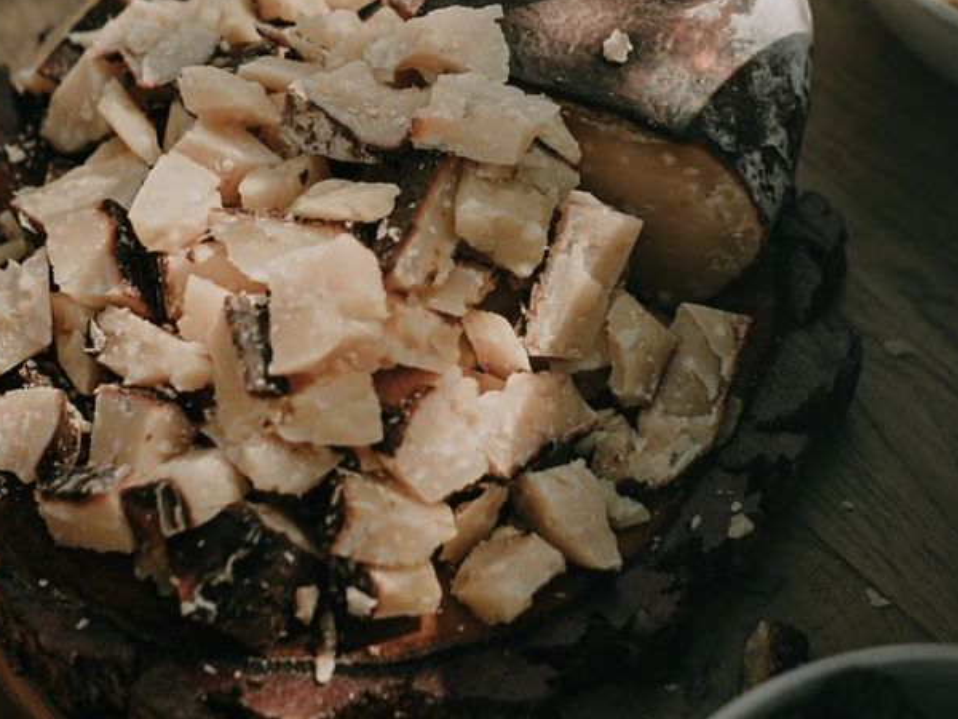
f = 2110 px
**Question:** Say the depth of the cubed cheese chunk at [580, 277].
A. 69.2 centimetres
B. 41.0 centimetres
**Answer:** A

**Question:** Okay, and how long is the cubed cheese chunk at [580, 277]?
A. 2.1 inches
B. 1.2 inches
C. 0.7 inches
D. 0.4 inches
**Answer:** A

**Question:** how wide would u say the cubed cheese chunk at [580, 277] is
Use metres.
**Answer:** 0.024 metres

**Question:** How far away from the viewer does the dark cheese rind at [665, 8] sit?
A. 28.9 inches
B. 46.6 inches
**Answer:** A

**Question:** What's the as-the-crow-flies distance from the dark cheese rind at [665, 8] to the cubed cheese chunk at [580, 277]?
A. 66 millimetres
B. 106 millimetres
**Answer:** B

